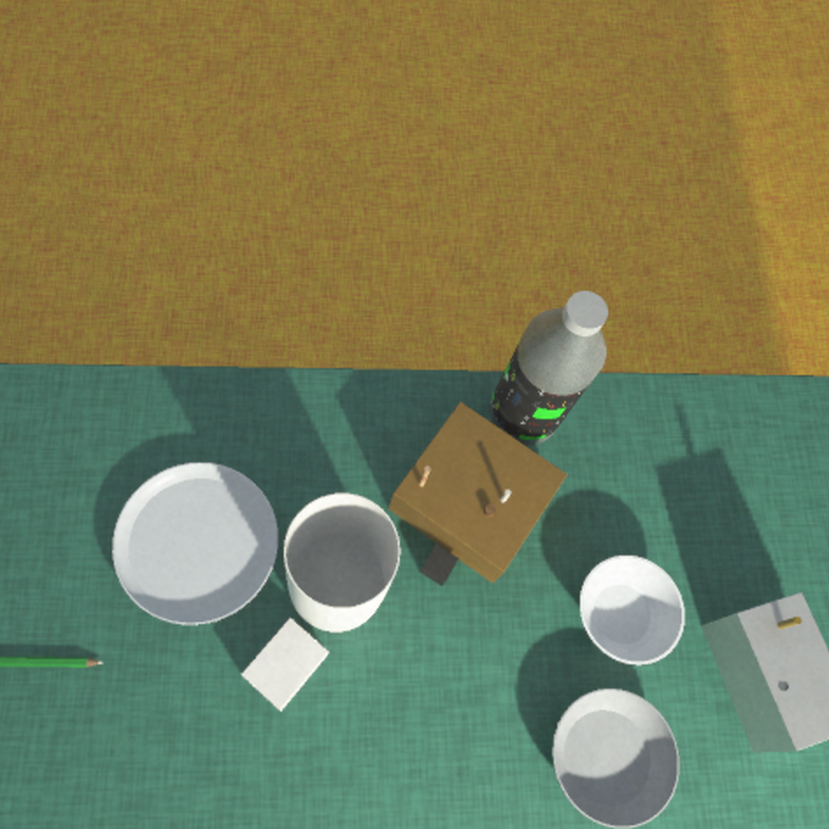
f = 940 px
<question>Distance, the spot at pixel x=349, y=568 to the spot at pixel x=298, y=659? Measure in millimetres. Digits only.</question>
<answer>86</answer>
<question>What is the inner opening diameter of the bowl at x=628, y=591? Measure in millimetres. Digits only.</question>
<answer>82</answer>
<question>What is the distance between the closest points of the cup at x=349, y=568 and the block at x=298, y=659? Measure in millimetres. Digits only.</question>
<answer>8</answer>
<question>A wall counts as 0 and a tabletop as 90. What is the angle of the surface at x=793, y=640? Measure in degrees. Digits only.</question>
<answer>90</answer>
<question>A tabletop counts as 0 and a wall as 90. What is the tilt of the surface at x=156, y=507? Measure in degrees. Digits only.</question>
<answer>1</answer>
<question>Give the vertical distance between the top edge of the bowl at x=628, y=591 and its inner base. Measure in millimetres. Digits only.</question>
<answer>27</answer>
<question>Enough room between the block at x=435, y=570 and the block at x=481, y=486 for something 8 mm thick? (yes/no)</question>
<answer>no</answer>
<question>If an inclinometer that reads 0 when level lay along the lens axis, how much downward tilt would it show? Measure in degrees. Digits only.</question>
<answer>69</answer>
